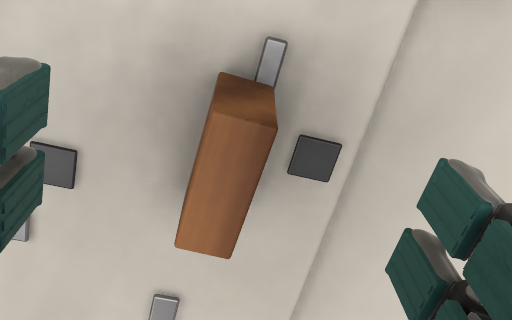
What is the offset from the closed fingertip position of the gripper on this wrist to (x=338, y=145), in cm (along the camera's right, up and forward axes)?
(5.2, 1.4, 11.1)

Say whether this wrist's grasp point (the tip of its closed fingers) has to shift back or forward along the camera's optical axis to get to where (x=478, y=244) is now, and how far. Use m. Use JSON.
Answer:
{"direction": "back", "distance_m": 0.029}

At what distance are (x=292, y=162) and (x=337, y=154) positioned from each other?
2.6cm

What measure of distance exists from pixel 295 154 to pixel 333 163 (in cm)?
2.3

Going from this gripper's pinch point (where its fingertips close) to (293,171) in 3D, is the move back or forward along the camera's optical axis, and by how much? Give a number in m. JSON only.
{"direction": "forward", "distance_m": 0.118}

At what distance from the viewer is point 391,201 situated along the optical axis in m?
0.296

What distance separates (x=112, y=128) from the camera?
0.836 feet

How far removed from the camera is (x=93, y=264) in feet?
0.976

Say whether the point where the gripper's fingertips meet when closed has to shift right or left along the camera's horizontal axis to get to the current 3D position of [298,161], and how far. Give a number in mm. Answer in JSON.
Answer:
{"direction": "right", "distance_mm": 30}

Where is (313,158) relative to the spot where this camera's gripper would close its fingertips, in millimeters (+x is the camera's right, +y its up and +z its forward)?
(39, 7, 115)

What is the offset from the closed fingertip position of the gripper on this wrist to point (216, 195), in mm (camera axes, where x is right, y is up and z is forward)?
(-13, -10, 67)

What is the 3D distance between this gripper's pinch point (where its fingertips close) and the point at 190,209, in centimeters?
7.7

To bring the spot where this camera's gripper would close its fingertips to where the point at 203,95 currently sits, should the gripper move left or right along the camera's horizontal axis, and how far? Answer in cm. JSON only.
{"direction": "left", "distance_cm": 2.3}

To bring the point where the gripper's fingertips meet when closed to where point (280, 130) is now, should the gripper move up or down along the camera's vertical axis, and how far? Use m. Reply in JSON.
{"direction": "up", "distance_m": 0.023}

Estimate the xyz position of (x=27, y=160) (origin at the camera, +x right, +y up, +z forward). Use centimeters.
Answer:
(-6.7, 0.0, 13.4)

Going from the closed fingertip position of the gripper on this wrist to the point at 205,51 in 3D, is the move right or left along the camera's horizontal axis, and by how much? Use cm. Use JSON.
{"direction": "left", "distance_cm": 2.0}

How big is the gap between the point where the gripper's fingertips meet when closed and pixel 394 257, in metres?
0.062

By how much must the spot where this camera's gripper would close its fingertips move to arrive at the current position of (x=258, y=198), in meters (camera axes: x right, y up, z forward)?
(0.007, -0.017, 0.129)

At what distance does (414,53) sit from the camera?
0.828 feet

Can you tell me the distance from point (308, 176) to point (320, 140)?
24mm
